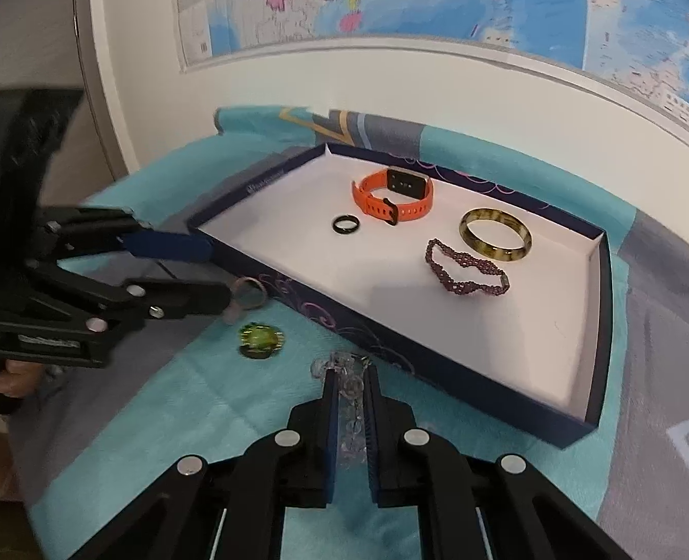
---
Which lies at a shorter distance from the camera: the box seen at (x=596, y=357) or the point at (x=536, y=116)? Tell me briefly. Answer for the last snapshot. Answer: The box seen at (x=596, y=357), by the look of it.
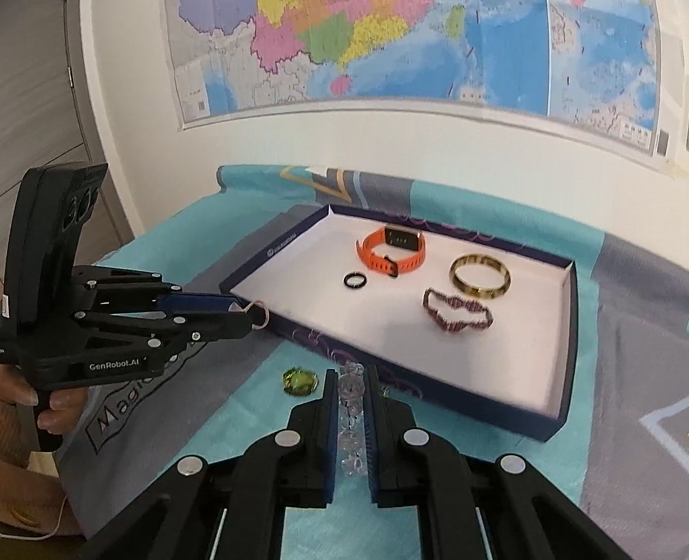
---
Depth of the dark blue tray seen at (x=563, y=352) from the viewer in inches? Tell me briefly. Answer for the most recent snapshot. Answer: Estimated at 7.7 inches.
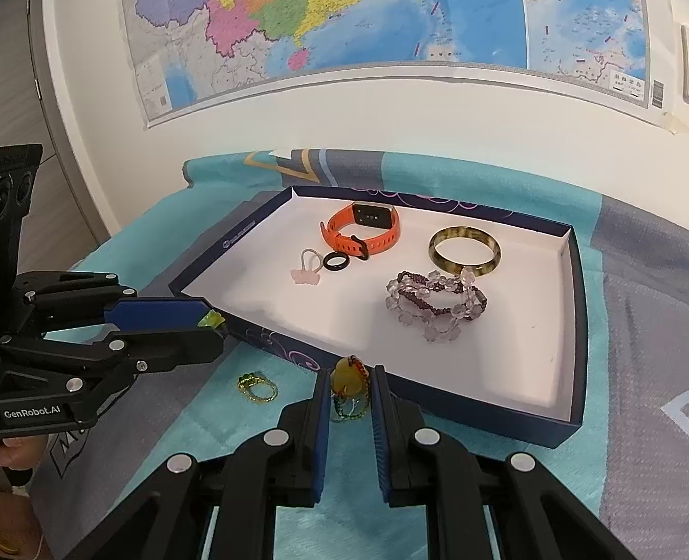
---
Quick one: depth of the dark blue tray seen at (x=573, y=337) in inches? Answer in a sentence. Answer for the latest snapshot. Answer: That's 6.1 inches.
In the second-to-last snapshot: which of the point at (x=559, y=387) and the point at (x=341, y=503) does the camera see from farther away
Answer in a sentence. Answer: It would be the point at (x=559, y=387).
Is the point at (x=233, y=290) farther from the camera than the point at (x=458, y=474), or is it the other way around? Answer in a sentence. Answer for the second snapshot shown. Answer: The point at (x=233, y=290) is farther.
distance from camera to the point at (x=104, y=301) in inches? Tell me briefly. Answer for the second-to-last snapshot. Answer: Roughly 6.5 inches.
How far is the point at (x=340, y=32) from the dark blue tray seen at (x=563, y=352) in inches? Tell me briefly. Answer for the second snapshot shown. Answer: Approximately 17.8 inches.
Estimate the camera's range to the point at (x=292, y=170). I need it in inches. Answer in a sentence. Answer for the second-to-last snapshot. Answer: The camera is 19.7 inches from the point at (x=292, y=170).
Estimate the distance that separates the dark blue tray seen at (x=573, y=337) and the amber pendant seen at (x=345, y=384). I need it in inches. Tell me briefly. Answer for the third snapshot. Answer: Around 5.8 inches, point to point.
